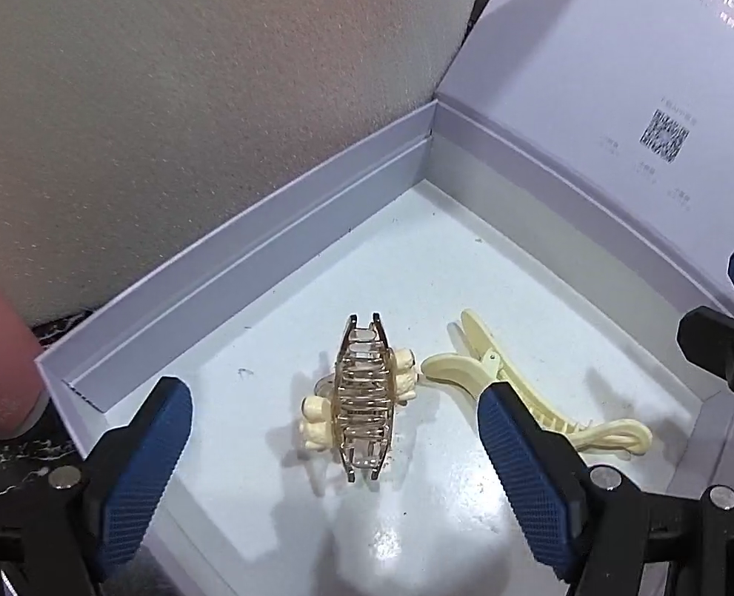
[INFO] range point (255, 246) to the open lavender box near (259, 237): 0.4 cm
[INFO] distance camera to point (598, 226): 19.5 cm
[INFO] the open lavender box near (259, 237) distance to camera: 18.6 cm
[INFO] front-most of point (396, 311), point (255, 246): Point (255, 246)
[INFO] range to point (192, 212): 19.1 cm
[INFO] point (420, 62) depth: 19.7 cm
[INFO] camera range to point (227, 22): 13.3 cm
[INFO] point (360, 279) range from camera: 22.3 cm
